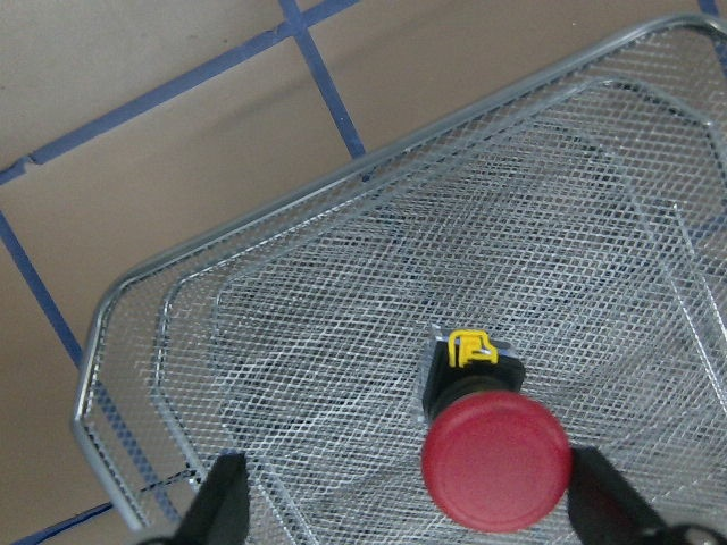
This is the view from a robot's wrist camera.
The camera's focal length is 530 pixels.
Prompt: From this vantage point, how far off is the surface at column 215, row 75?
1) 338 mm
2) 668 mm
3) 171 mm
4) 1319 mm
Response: 1

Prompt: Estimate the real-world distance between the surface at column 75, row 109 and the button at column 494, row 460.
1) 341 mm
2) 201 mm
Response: 1

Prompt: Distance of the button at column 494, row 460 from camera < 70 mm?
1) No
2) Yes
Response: 1

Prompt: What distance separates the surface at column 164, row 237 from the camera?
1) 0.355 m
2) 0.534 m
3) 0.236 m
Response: 1

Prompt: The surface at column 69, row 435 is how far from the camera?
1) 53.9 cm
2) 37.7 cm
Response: 2

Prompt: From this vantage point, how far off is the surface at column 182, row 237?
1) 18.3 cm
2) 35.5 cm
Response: 2

